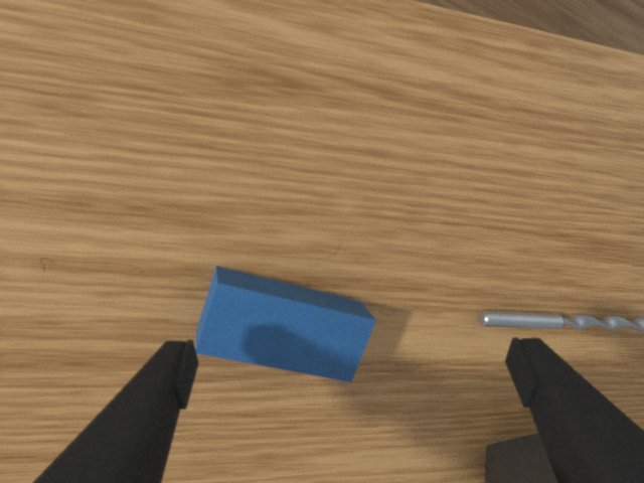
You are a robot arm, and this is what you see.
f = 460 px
(1) Can you tell me whether the block located at (283, 326) or pixel (557, 348) is closer to the camera?
A: pixel (557, 348)
B: the block located at (283, 326)
Solution: B
(2) So how far away from us is pixel (11, 399) in this picture?
A: 14.9 centimetres
B: 9.9 centimetres
Solution: A
(3) Range to pixel (352, 297)?
A: 62.8 centimetres
B: 32.5 centimetres
C: 16.8 centimetres
D: 121.2 centimetres
Solution: C
